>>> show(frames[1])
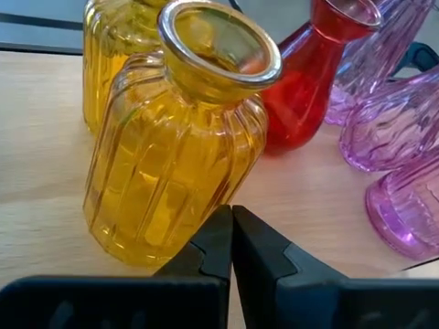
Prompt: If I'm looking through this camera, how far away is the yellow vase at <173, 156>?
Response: About 0.097 m

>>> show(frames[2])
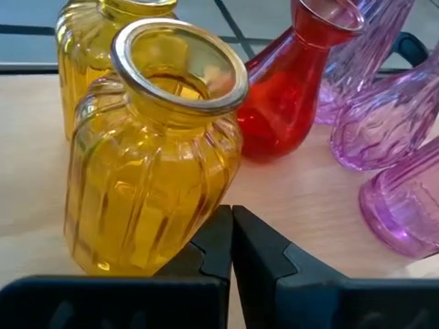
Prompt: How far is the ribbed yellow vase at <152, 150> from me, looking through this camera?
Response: About 0.093 m

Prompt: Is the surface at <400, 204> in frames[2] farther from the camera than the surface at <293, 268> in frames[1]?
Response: Yes

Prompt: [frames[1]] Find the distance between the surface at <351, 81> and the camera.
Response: About 0.238 m

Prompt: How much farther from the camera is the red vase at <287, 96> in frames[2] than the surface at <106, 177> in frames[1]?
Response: 0.067 m

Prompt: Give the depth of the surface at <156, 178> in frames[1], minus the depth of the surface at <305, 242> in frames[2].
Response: -0.089 m

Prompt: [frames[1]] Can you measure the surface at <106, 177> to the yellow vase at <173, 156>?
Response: About 0.033 m

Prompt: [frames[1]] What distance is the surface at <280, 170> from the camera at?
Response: About 0.218 m

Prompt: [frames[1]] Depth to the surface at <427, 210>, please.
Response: About 0.195 m

